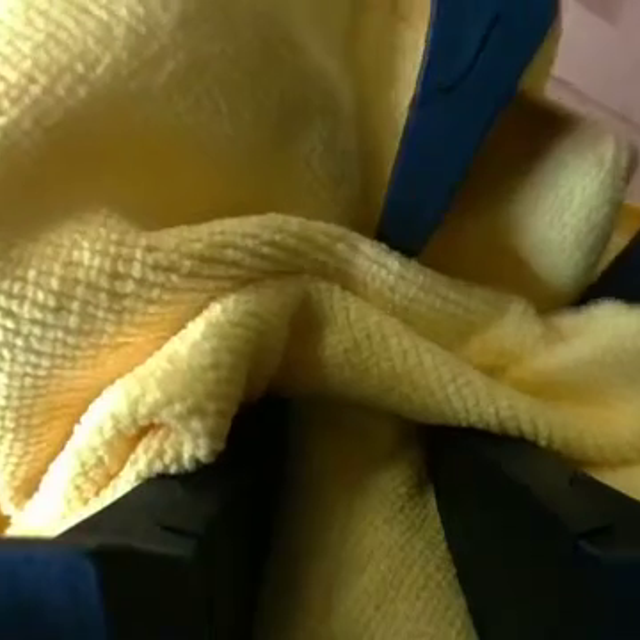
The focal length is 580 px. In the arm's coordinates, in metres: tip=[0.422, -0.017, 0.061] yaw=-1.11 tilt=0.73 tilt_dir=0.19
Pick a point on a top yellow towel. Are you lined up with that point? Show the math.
Top yellow towel: at (345, 384)
Where the gripper would land if lowered vertically: (360, 426)
Gap right in the picture ≈ -0.009 m
Gap up in the picture ≈ 0.002 m
Picture right, in the arm's axes = (cos(yaw), sin(yaw)) = (cos(-1.11), sin(-1.11)) = (0.445, -0.896)
Picture up, in the arm's axes = (-sin(yaw), cos(yaw)) = (0.896, 0.445)
Move = gap right × picture right + gap up × picture up = -0.009 × (0.445, -0.896) + 0.002 × (0.896, 0.445) = (-0.002, 0.009) m
Goal = tip + move = (0.422, -0.017) + (-0.002, 0.009) = (0.420, -0.008) m
Distance to move = √((-0.002)² + 0.009²) = 0.009 m
Lined up (within 0.02 m)? 0.009 < 0.02, so yes
